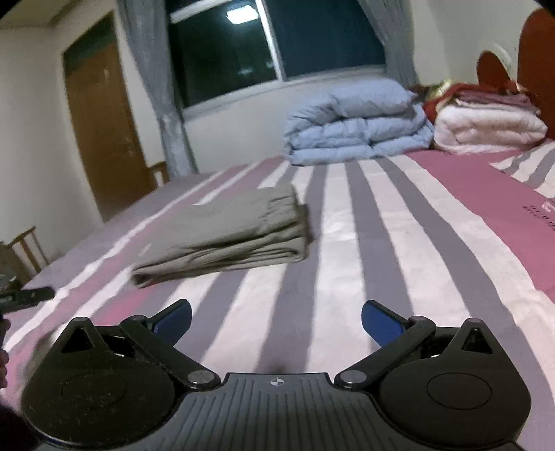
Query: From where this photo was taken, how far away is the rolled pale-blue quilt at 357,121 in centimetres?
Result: Approximately 78.5 centimeters.
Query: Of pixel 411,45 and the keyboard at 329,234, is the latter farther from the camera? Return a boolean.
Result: Not in this picture.
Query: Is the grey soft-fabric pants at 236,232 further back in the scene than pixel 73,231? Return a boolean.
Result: False
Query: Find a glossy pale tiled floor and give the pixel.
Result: Not in the image.
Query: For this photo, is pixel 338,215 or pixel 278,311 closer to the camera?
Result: Pixel 278,311.
